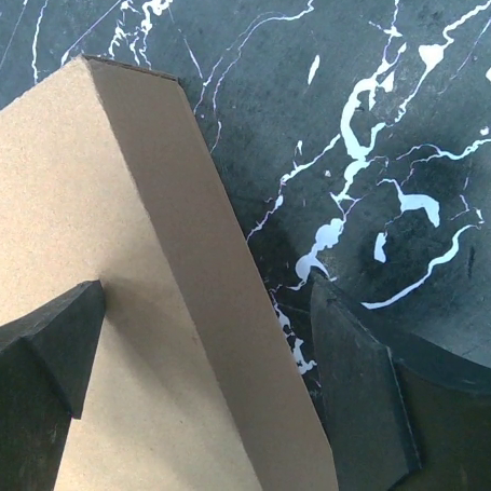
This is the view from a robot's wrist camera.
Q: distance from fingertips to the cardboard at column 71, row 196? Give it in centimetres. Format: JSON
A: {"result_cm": 5.1}
